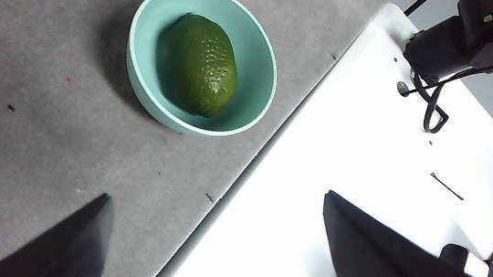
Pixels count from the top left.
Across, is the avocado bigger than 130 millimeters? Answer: No
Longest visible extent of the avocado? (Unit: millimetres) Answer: About 79 millimeters
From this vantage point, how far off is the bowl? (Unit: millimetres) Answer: About 319 millimeters
